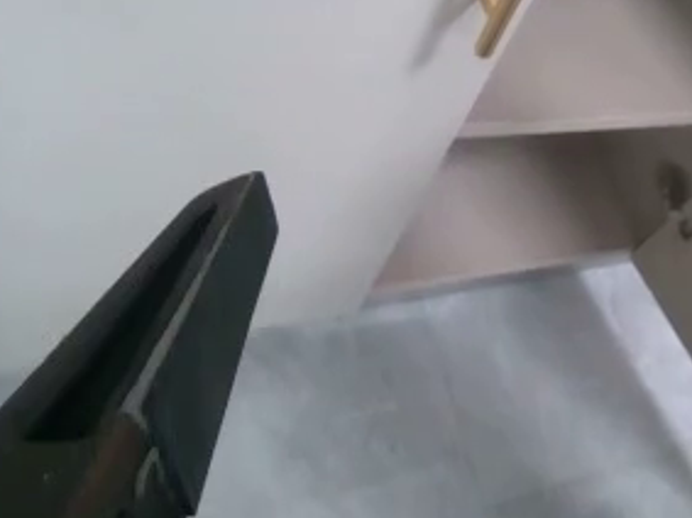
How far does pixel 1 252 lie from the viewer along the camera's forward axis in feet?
1.806

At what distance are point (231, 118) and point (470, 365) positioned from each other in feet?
1.874

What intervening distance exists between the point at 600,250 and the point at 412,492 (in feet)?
1.166

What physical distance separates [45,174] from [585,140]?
708 mm

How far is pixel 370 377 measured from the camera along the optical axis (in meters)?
0.934

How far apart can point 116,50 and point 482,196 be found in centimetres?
58.7

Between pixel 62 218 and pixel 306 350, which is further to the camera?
pixel 306 350

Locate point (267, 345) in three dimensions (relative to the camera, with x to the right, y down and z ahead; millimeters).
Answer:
(-81, 95, 922)

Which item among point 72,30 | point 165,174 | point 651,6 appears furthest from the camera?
point 651,6

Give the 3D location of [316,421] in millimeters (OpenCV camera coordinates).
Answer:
(-28, 175, 897)

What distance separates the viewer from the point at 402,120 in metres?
0.539

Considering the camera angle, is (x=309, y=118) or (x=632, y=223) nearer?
(x=309, y=118)

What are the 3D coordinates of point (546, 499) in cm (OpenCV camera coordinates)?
(23.2, 28.0, 91.4)

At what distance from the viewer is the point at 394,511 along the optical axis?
0.871 meters

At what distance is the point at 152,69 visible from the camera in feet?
1.394

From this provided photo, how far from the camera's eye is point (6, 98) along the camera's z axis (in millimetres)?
417

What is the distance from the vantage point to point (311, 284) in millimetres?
754

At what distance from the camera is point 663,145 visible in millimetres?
873

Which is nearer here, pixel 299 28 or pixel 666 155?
pixel 299 28

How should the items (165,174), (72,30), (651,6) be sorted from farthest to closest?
1. (651,6)
2. (165,174)
3. (72,30)

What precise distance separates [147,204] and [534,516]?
1.936ft

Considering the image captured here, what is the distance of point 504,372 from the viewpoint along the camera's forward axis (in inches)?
38.31

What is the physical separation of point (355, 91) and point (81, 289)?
0.266 metres
